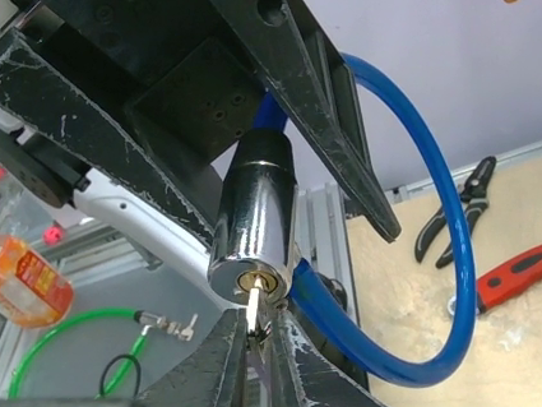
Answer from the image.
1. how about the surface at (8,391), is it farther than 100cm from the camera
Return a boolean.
False
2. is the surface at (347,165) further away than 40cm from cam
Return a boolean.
False
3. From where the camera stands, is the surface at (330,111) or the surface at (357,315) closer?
The surface at (330,111).
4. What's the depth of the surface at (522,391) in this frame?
49.4cm.
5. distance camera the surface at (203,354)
10.3cm.
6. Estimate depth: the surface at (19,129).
47.3cm.
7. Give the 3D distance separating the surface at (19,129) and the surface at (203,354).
43.1cm.
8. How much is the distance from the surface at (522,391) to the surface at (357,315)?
19.2cm.
